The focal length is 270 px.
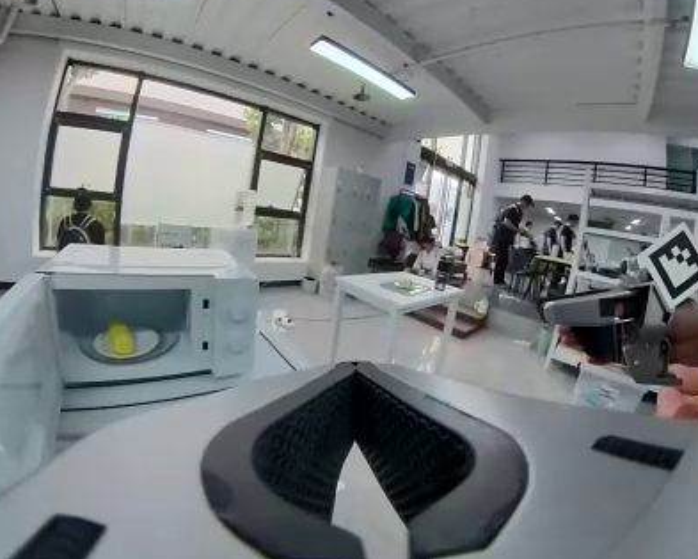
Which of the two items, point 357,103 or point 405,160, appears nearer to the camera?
point 357,103

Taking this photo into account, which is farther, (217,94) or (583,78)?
(217,94)

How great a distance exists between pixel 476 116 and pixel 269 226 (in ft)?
10.773

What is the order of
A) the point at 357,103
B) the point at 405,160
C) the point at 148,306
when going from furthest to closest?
the point at 405,160 > the point at 357,103 > the point at 148,306

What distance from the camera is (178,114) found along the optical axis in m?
2.595

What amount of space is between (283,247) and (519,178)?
608.7 cm

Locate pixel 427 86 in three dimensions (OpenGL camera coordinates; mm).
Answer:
(939, 2258, -2593)

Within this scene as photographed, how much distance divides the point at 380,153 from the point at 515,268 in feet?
10.006

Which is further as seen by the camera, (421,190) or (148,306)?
(421,190)

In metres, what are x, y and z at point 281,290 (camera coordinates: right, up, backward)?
(-0.949, -0.162, -3.764)

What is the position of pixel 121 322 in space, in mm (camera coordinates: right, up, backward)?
(-574, -129, -574)

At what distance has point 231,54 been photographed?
7.436 feet

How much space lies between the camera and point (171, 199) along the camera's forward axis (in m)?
2.884

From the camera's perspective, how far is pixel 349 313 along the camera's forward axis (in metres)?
3.361

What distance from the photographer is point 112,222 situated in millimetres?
2493

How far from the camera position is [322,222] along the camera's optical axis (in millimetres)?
3780

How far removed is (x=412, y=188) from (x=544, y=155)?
13.075ft

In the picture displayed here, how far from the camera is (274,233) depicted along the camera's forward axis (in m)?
4.020

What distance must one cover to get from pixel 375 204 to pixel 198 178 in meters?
2.614

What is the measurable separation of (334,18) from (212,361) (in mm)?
2592

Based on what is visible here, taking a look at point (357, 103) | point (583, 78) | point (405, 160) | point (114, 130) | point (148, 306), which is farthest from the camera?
point (405, 160)

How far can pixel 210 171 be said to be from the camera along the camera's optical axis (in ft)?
10.125

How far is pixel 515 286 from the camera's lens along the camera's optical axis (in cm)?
401.6
